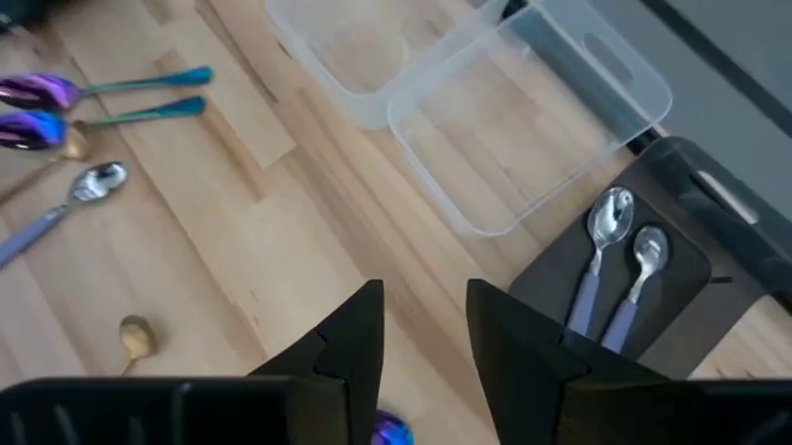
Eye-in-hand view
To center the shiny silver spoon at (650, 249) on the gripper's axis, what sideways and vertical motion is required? 0.215 m right; 0.087 m down
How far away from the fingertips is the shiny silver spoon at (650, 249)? 0.323 m
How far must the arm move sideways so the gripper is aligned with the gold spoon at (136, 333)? 0.232 m left
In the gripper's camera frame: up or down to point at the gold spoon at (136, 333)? Down
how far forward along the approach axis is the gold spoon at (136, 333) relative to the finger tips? 0.194 m
